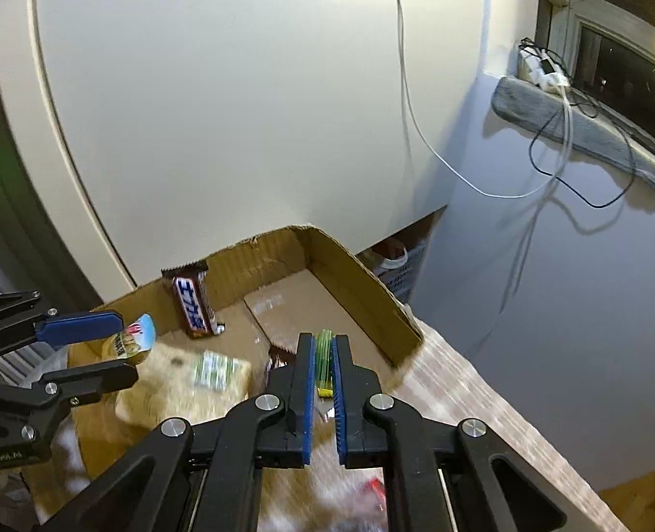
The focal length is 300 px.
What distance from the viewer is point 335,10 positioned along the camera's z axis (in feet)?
0.76

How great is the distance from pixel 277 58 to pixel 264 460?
309mm

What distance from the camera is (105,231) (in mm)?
236

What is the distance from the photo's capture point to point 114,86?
6.45 inches

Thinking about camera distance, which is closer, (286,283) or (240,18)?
(240,18)

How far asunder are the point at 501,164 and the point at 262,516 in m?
0.64

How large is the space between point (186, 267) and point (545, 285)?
634 millimetres

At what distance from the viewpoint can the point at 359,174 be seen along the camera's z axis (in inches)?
16.45

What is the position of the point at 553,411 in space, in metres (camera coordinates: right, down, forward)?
(0.597, 0.379, 0.554)

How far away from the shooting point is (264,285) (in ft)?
1.00

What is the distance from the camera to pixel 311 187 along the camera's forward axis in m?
0.38

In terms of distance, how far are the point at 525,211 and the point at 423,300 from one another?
17.60 inches

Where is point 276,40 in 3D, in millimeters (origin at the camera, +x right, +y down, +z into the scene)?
(-47, -217, 226)

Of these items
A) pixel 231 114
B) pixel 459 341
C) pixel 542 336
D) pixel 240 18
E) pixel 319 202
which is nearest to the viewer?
pixel 240 18

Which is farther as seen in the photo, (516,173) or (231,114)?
(516,173)

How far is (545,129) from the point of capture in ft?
1.24

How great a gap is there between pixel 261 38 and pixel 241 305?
0.865 ft

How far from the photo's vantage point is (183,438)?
0.191 ft

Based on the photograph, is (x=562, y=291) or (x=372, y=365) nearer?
(x=372, y=365)

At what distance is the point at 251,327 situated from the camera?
0.27 m

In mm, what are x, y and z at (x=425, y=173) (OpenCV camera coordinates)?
(181, -171, 520)

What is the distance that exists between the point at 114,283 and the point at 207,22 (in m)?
0.27

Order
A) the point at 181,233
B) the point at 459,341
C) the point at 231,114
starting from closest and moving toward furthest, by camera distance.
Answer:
the point at 231,114, the point at 181,233, the point at 459,341
